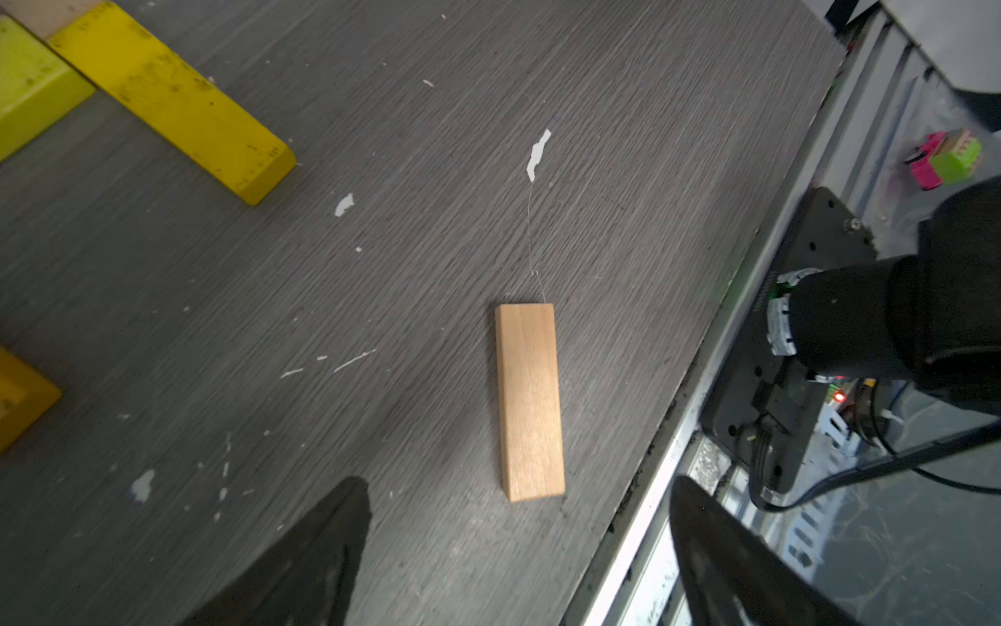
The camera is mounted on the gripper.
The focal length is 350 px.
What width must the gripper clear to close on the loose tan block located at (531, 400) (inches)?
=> 1.3 in.
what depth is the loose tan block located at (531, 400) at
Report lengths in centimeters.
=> 17.7 cm.
